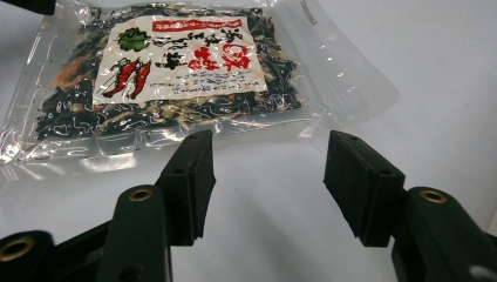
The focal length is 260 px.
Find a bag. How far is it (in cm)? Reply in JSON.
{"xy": [176, 71], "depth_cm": 18.7}
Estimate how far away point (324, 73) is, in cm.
21.2
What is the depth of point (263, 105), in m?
0.18
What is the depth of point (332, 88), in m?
0.20
